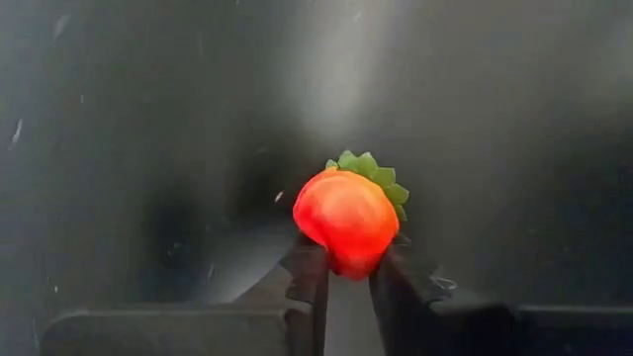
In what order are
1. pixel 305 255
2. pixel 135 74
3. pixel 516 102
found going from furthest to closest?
pixel 516 102 → pixel 135 74 → pixel 305 255

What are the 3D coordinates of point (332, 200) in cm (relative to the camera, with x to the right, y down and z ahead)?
(0.4, 0.5, 8.3)

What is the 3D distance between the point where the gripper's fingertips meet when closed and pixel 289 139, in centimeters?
4.2

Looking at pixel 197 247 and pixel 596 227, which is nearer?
pixel 197 247

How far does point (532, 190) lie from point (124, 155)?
16.4cm

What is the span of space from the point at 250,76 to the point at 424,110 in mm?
68

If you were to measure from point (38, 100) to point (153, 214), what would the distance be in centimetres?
5.4

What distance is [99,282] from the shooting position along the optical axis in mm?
117

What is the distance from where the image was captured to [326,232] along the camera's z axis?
8.4 centimetres

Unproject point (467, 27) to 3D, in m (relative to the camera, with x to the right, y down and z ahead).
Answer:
(0.058, -0.061, 0.125)

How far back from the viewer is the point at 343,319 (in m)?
0.133

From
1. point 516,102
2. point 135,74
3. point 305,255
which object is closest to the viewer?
point 305,255

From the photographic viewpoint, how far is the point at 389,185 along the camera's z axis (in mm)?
97

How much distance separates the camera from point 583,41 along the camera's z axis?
13.3 centimetres

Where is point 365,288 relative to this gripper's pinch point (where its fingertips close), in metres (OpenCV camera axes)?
(0.009, 0.025, 0.023)

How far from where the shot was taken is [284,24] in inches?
4.57

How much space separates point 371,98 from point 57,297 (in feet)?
0.453

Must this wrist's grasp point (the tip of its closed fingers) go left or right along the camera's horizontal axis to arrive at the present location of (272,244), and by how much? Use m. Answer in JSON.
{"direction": "left", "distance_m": 0.028}

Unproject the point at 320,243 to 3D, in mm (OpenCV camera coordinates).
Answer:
(0, 17, 87)

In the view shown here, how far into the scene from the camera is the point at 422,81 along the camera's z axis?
0.411 feet

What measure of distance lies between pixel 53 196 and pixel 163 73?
58 millimetres

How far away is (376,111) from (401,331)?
0.266 ft

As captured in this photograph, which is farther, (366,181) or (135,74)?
(135,74)

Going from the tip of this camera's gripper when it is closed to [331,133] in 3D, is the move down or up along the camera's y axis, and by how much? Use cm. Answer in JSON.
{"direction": "up", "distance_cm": 3.7}

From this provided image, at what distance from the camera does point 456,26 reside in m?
0.125

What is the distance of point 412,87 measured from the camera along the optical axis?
0.125 m

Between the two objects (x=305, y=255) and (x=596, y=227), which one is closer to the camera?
(x=305, y=255)
